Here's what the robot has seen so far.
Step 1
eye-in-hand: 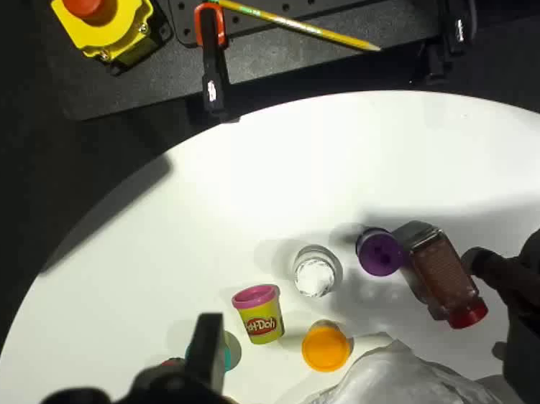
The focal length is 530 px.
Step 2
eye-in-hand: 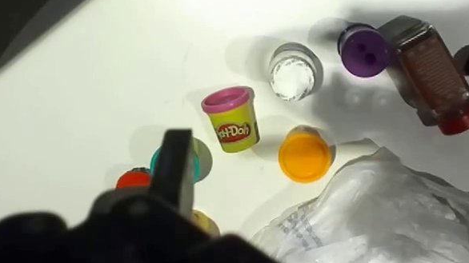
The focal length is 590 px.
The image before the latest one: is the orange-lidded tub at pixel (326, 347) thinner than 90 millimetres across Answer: yes
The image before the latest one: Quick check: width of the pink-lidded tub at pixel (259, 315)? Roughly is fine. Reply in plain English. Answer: In reality, the pink-lidded tub at pixel (259, 315) is 46 millimetres wide.
